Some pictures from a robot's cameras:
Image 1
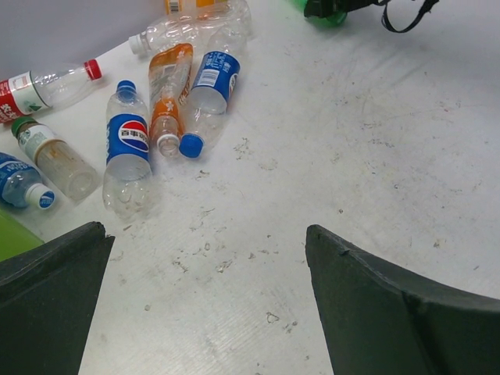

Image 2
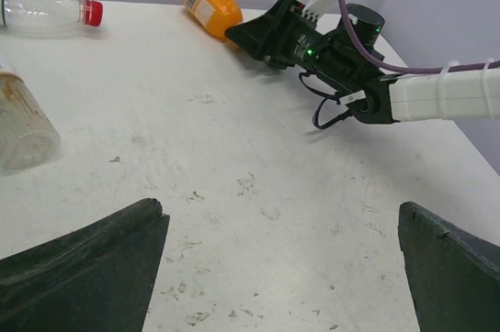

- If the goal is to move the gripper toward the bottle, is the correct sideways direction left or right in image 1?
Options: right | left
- left
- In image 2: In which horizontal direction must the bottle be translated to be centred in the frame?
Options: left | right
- right
